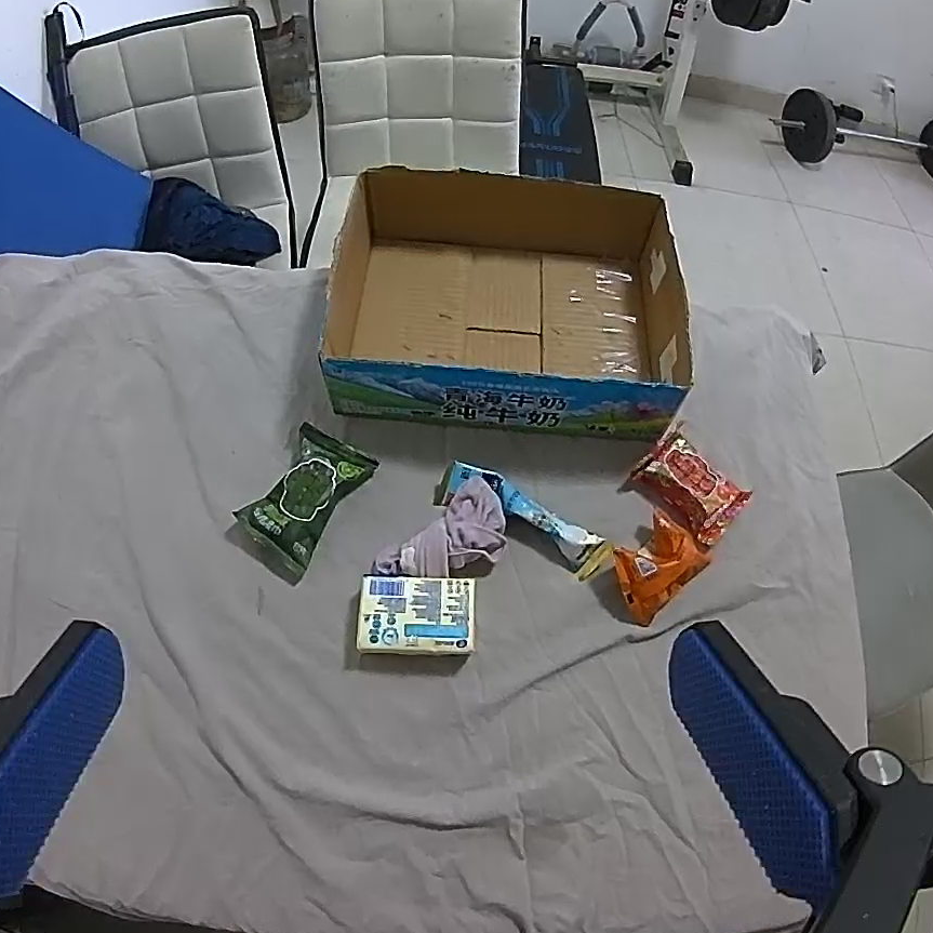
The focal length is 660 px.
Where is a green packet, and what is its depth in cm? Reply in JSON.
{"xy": [305, 502], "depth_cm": 59.5}
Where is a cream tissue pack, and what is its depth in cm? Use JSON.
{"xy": [416, 615], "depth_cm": 53.2}
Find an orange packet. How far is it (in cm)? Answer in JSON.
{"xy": [656, 572], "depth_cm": 54.2}
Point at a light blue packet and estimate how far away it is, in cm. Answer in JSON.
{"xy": [524, 516], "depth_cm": 60.0}
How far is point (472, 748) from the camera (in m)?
0.506
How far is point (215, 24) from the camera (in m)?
0.987
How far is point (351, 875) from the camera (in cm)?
44.7
